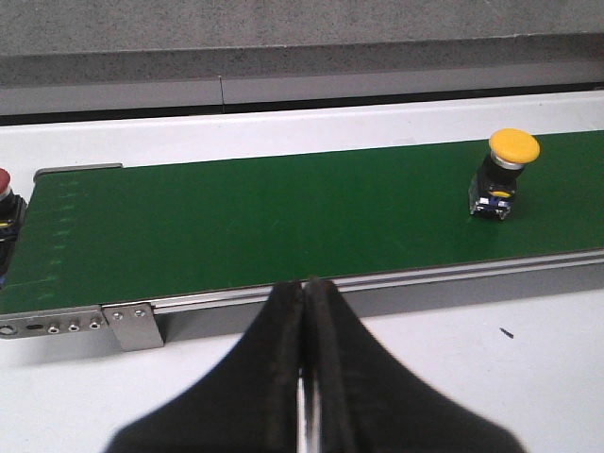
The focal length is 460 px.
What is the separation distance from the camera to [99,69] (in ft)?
1.749

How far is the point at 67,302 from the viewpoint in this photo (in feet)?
1.113

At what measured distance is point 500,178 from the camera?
1.252 feet

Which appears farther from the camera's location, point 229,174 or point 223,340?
point 229,174

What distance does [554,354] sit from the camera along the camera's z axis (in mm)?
400

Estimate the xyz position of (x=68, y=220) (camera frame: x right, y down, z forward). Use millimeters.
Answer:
(-197, 12, 392)

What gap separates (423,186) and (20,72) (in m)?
0.458

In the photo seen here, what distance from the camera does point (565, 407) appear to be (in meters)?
0.370

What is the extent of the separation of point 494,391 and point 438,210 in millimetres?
153

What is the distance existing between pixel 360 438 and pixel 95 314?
323 millimetres

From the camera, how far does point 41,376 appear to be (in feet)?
1.220

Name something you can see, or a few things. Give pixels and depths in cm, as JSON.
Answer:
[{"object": "yellow button", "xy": [505, 172], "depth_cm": 37.4}, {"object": "red button", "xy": [3, 176], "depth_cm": 41.6}, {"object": "white table", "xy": [528, 378], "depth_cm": 38.5}]

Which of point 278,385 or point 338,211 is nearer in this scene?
point 278,385

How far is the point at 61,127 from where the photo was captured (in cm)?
57.5

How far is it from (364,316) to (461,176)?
6.40 inches

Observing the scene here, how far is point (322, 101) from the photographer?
62.5 cm

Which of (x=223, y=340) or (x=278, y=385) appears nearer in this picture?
(x=278, y=385)

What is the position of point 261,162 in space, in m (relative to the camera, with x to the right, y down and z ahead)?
(-0.040, -0.042, 0.449)
